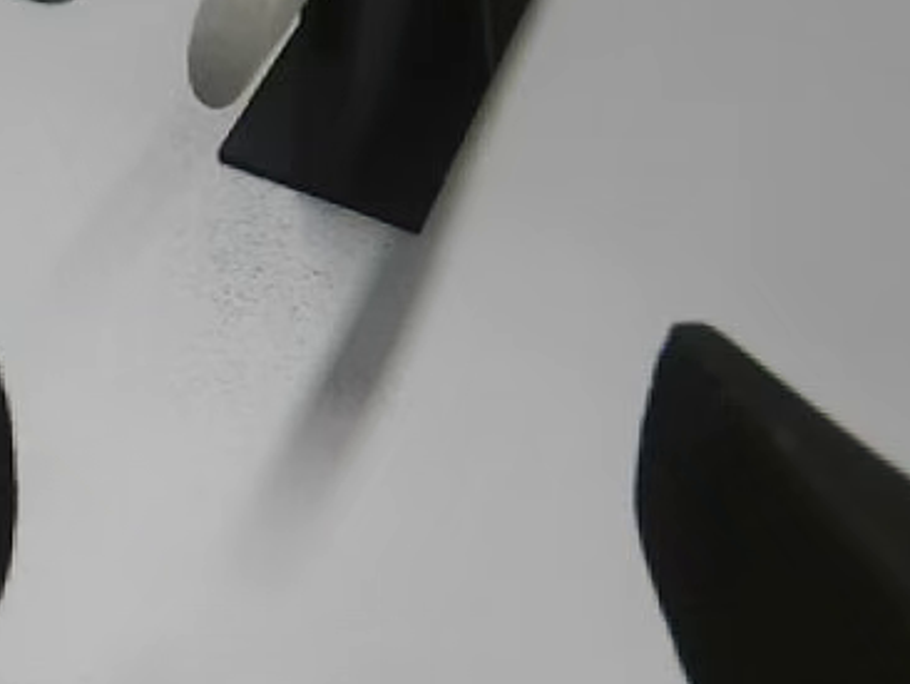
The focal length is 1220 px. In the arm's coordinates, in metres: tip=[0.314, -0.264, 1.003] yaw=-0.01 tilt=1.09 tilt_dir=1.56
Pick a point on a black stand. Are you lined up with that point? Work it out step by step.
Black stand: pixel (399, 36)
Spot straight below the gripper: below the picture
Gap right in the picture: about 0.028 m
Gap up in the picture: about 0.236 m
Picture right, in the arm's axes = (cos(yaw), sin(yaw)) = (cos(-0.01), sin(-0.01)) = (1.000, -0.010)
Picture up, in the arm's axes = (-sin(yaw), cos(yaw)) = (0.010, 1.000)
Move = gap right * picture right + gap up * picture up = 0.028 * (1.000, -0.010) + 0.236 * (0.010, 1.000) = (0.030, 0.236) m
Goal = tip + move = (0.314, -0.264) + (0.030, 0.236) = (0.344, -0.028) m
Length of the move = sqrt(0.030^2 + 0.236^2) = 0.238 m
Lined up (within 0.02 m)? 0.238 >= 0.02, so no
